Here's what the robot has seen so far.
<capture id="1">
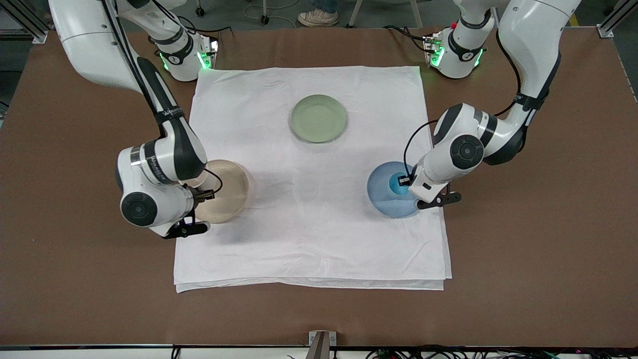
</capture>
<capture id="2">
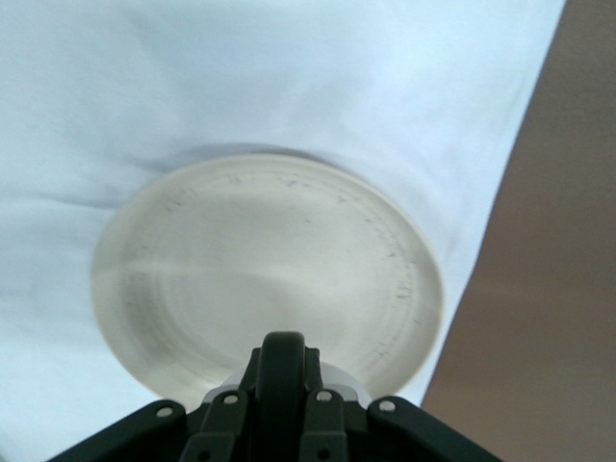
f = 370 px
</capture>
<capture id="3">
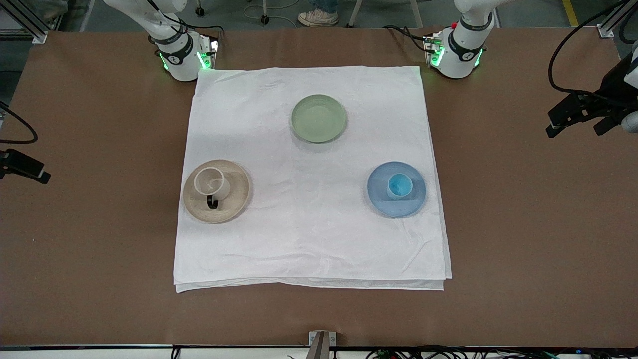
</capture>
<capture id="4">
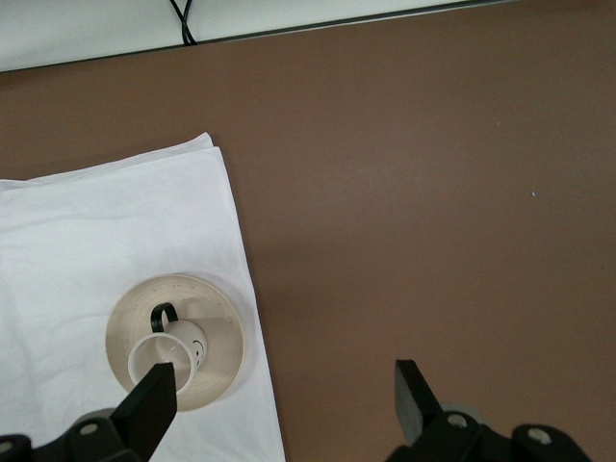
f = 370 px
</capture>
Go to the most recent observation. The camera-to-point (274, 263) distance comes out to 613 mm.
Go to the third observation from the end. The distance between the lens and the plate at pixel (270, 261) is 248 mm.
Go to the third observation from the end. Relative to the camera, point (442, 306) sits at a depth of 251 mm.
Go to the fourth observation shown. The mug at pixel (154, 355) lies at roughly 605 mm from the camera.
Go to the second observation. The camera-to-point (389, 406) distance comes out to 109 mm.
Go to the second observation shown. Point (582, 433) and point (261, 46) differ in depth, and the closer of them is point (261, 46).
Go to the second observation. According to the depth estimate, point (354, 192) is 221 mm from the camera.
